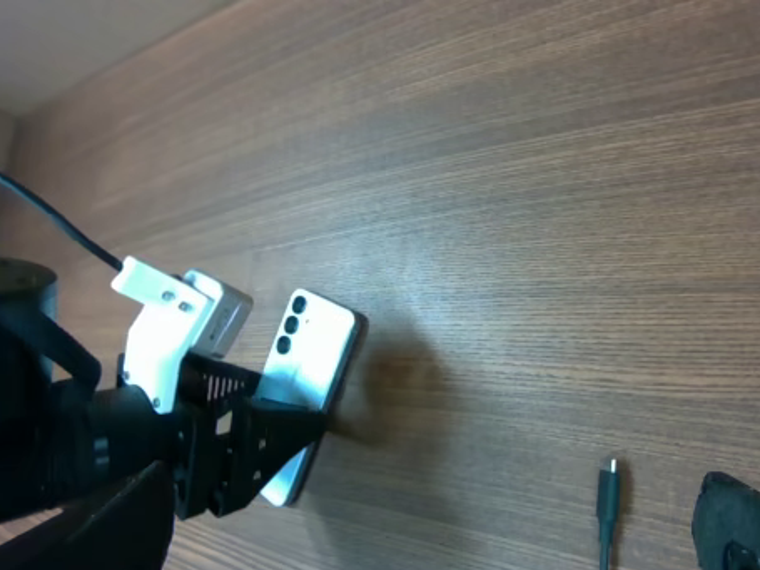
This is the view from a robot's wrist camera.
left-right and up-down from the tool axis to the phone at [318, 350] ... 0.082 m left, 0.118 m down.
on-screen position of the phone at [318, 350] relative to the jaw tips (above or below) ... Above.
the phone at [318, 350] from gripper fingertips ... 0.293 m.
